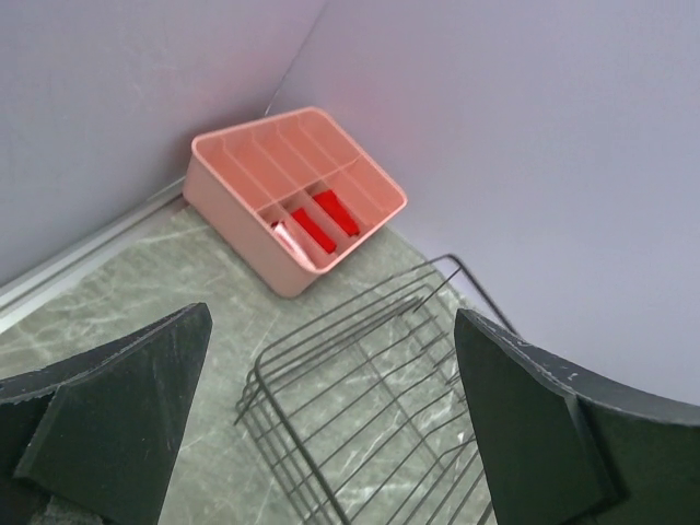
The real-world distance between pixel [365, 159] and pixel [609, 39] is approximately 38 cm.
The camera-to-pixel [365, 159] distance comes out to 74 cm.
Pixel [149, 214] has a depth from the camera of 54 cm.
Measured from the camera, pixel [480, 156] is 69 cm away.
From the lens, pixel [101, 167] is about 43 cm away.
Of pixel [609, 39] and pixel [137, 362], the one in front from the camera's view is pixel [137, 362].
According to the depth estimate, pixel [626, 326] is 75 cm from the camera.
